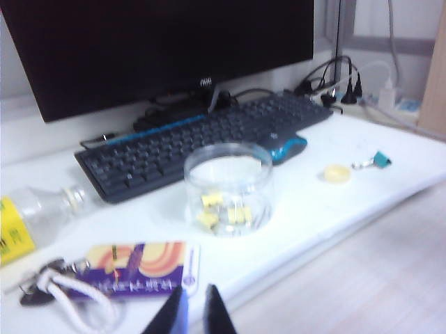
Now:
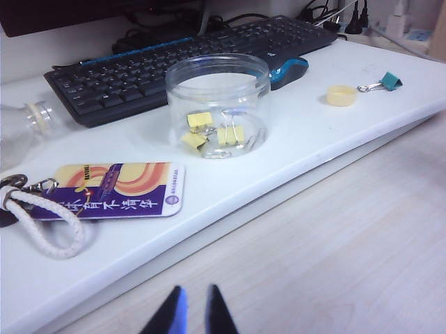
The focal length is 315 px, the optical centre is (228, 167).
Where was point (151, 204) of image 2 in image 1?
[171, 286]
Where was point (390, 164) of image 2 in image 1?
[386, 237]
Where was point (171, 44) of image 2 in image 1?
[185, 122]
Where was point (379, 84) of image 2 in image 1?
[371, 162]
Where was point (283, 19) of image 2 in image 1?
[284, 96]
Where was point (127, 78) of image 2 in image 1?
[147, 157]
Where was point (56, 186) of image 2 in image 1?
[89, 267]
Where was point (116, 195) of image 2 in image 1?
[141, 276]
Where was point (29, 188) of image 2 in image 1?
[65, 269]
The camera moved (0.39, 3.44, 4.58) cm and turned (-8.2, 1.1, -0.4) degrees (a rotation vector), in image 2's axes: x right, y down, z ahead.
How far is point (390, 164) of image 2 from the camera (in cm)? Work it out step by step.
In image 1: (386, 237)
Lens distortion: small
With the camera's turn undone = (386, 237) rotated by (8.2, -1.1, 0.4) degrees = (375, 191)
Parallax in y = 191 - 164 = 27 px
Pixels from centre = 191 - 167 = 24 px
Depth = (focal length * move down - pixels from centre * move ahead) / parallax = (315 * 3.44 - 24 * 4.58) / 27 = (1083.6 - 109.92) / 27 = 973.68 / 27 = 36.1 cm
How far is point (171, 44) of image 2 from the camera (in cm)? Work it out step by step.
In image 1: (185, 122)
Lens distortion: small
With the camera's turn undone = (185, 122) rotated by (8.2, -1.1, 0.4) degrees = (178, 74)
Parallax in y = 74 - 44 = 30 px
Pixels from centre = 74 - 167 = -93 px
Depth = (focal length * move down - pixels from centre * move ahead) / parallax = (315 * 3.44 - (-93) * 4.58) / 30 = (1083.6 - (-425.94)) / 30 = 1509.54 / 30 = 50.3 cm
